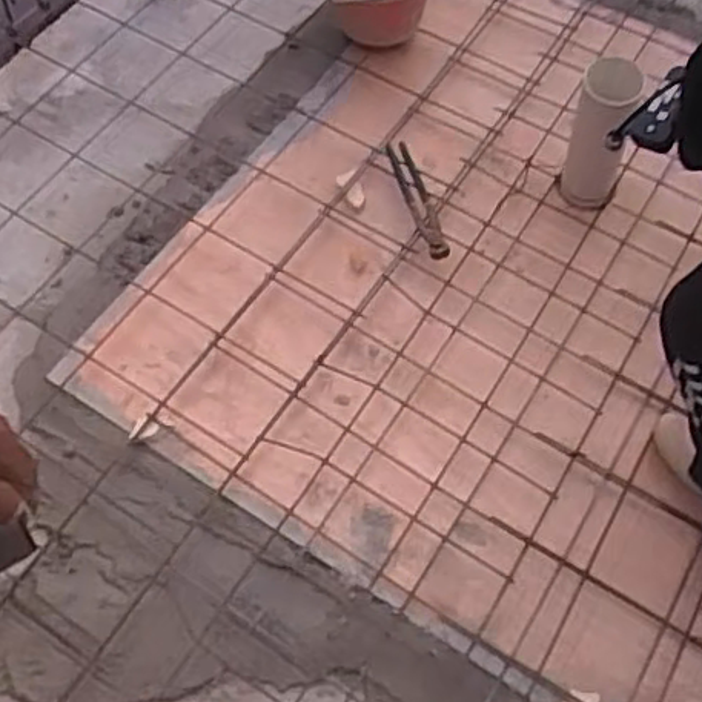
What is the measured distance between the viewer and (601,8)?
1905 mm

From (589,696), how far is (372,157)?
947 mm

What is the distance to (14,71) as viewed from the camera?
1.859m

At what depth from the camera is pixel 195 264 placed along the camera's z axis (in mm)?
1603

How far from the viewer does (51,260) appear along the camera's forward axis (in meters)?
1.637

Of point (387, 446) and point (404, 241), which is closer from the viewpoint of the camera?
point (387, 446)

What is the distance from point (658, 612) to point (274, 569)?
52.6cm

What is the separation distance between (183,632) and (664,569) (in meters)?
0.667

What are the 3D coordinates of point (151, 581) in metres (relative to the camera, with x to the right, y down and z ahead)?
(-0.277, 0.319, 1.339)

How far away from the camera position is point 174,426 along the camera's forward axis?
1445 millimetres

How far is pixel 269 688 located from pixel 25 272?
2.678 ft

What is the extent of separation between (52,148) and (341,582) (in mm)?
982

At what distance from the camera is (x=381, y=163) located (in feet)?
5.568

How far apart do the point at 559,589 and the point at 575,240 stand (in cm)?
60.4

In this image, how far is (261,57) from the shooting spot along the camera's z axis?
1831 millimetres

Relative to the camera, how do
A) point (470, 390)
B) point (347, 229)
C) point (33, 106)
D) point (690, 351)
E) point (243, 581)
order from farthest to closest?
point (33, 106), point (347, 229), point (470, 390), point (243, 581), point (690, 351)

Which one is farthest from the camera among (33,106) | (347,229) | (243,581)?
(33,106)

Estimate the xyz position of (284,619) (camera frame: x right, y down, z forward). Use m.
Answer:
(-0.090, 0.364, 1.317)

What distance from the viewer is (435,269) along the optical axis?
1.597 metres

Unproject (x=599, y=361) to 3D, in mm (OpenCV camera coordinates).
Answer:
(393, 16, 1515)

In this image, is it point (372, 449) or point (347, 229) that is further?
point (347, 229)

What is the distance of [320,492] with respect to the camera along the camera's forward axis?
1404mm
